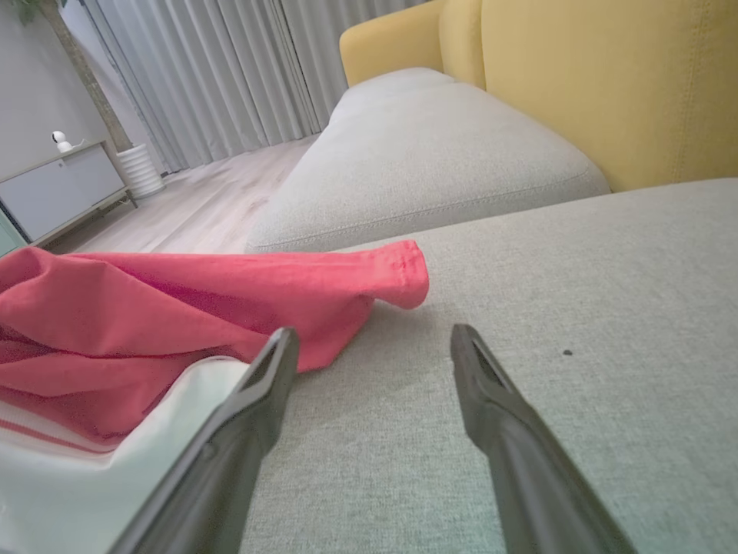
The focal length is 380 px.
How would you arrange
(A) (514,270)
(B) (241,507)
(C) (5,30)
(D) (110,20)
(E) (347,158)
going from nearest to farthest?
(B) (241,507)
(A) (514,270)
(E) (347,158)
(C) (5,30)
(D) (110,20)

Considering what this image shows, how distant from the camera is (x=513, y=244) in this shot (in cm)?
30.5

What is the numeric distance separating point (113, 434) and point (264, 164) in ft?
9.94

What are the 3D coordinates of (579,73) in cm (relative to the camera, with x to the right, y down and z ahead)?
(33.6, -32.5, 62.2)

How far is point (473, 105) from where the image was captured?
2.945 feet

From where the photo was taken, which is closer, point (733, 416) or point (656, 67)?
point (733, 416)

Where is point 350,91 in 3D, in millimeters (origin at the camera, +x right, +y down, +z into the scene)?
(-105, -1066, 2262)

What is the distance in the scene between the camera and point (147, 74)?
340.3 centimetres

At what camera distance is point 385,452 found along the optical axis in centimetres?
16.6

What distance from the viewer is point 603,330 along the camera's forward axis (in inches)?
7.79

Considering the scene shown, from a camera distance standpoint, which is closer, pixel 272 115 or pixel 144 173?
pixel 144 173

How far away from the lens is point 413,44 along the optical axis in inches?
96.03

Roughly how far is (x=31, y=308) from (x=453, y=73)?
2.08m

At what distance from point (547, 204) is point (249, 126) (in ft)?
11.80

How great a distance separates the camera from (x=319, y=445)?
0.18 metres

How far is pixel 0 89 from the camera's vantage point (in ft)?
7.62

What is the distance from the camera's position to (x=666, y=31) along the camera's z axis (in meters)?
0.42

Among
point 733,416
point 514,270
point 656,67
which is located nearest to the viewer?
point 733,416

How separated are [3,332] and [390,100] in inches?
50.48

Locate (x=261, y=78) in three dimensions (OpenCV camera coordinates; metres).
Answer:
(-0.929, -1.716, 3.396)

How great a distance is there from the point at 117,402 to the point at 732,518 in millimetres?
245

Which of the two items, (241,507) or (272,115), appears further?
(272,115)

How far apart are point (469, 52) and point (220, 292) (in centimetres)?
158.8
